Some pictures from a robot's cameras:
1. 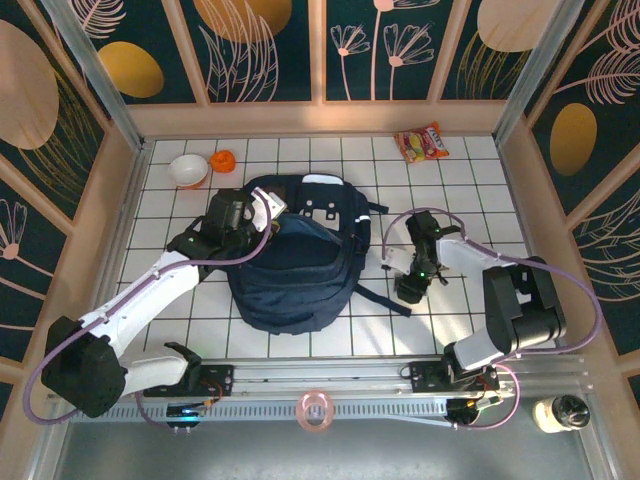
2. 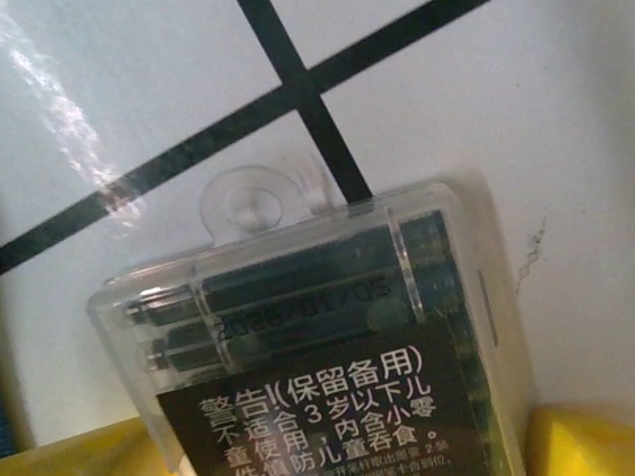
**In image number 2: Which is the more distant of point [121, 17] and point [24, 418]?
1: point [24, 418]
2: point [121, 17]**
1

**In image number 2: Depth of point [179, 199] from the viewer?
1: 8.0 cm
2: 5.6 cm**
1

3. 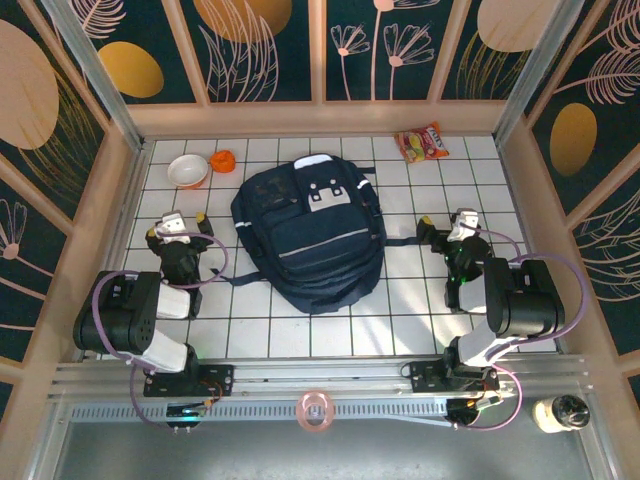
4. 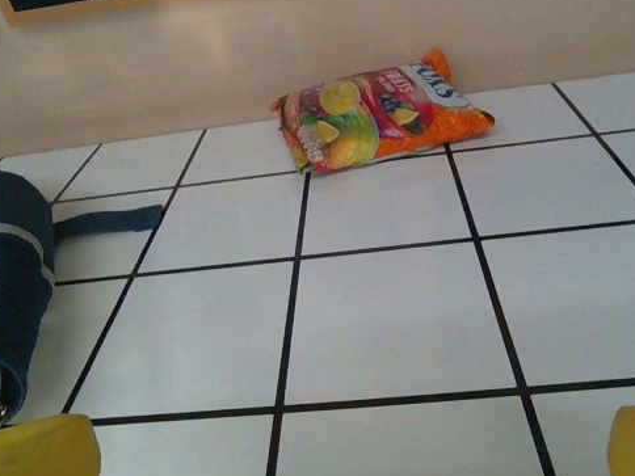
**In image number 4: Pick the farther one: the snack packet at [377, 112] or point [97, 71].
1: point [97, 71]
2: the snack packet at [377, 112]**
1

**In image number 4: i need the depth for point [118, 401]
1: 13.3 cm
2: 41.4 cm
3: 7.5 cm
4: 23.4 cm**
4

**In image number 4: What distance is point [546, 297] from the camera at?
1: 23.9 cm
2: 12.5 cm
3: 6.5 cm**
1

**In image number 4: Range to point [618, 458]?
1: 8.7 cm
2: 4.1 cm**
1

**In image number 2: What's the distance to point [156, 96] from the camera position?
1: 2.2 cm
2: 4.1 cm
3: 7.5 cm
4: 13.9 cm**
3

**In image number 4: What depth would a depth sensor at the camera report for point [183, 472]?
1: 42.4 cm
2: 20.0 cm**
2

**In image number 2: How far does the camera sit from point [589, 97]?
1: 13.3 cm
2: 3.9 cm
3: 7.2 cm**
3

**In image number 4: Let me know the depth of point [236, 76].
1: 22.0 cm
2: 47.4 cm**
2

